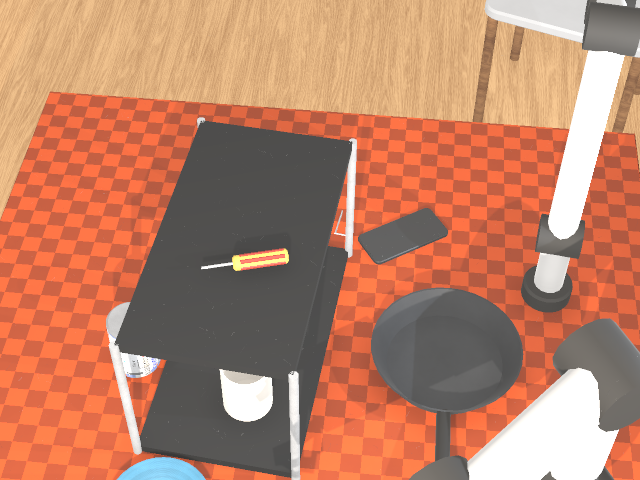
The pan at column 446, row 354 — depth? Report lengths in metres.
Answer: 1.80 metres
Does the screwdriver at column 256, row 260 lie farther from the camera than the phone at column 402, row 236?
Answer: nope
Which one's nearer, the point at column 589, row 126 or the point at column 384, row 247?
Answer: the point at column 589, row 126
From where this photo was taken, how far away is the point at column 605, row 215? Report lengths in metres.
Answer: 2.01 metres
